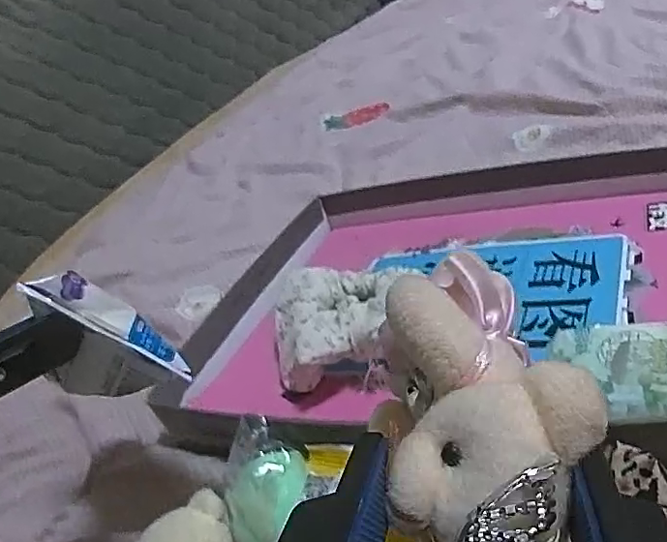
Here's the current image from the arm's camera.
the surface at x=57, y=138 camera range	74.6 cm
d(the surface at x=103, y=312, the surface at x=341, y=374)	13.6 cm
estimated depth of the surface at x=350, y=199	45.7 cm
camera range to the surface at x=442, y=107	56.7 cm
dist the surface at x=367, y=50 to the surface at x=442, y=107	30.6 cm
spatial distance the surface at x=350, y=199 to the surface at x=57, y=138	50.7 cm
